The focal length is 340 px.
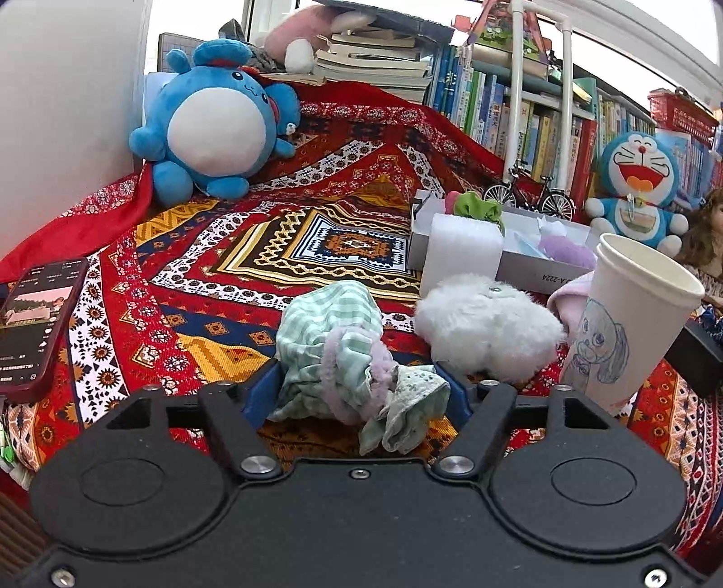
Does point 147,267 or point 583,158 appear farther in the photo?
point 583,158

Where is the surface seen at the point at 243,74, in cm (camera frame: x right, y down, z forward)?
(-17.4, -31.5, 41.3)

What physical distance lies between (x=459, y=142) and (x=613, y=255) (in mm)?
463

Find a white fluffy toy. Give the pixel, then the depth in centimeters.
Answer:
(487, 326), 18.2 centimeters

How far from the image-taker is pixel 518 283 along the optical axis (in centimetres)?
28.6

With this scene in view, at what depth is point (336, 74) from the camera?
478 mm

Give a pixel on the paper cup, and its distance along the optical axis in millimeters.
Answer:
[633,316], 129 millimeters

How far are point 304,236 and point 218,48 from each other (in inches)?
12.21

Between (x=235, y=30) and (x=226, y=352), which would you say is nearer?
(x=226, y=352)

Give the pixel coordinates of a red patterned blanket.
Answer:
[190, 290]

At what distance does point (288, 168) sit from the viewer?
0.547m

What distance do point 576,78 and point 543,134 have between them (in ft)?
0.587

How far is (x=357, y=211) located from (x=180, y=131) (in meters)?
0.265

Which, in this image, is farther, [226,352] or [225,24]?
[225,24]

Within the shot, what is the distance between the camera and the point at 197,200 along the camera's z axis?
432 mm

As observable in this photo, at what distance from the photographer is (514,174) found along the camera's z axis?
0.498 m

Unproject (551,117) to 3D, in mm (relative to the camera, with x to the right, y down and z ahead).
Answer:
(380, -332, 528)

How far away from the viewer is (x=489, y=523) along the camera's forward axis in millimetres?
43

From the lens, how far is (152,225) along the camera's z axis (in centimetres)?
32.0

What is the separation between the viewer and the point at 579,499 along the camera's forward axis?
0.042 m
